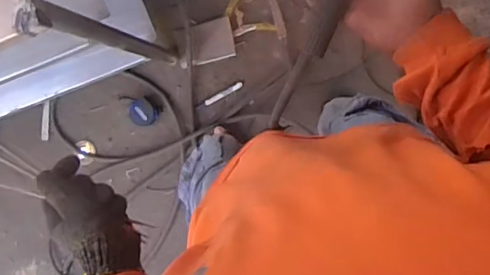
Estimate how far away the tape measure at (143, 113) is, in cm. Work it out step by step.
Edges: (128, 112), (158, 112)
Real size ~ 7.8 cm
Apparent size = 158 - 128 = 30 px
Focal length ~ 520 px
Depth = focal length * real size / apparent size = 520 * 7.8 / 30 = 135.2 cm
